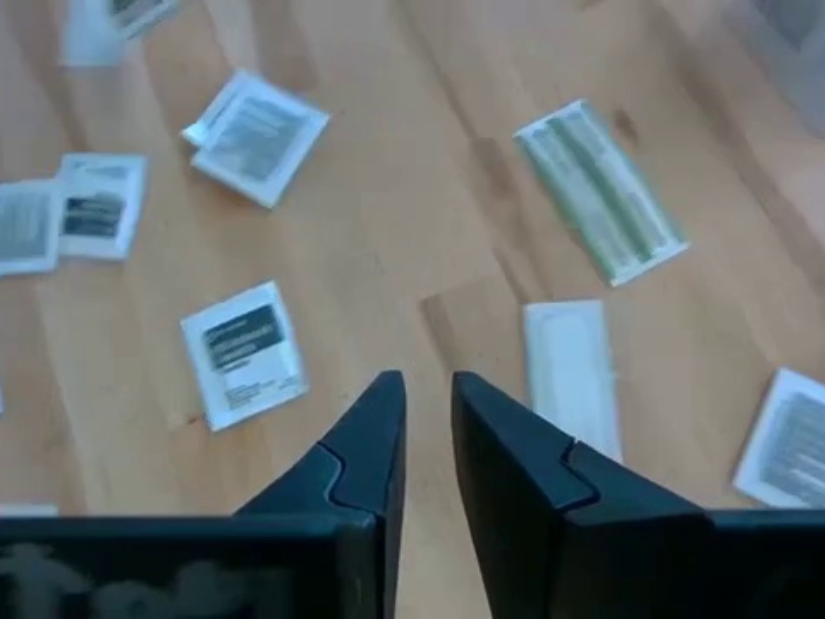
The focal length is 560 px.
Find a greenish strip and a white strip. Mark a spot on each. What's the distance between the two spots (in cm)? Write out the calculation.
Greenish strip: at (602, 186), depth ~ 26.4 cm
White strip: at (569, 368), depth ~ 24.7 cm
Offset across the image ~ 8.7 cm
Depth offset = 26.4 - 24.7 = 1.7 cm
Total distance = sqrt(offset across the image**2 + depth offset**2) = sqrt(8.7**2 + 1.7**2) = 8.9 cm
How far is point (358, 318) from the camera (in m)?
0.262
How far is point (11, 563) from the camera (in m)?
0.033
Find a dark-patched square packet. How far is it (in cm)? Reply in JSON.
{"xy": [243, 351], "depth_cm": 26.3}
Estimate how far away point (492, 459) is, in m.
0.081
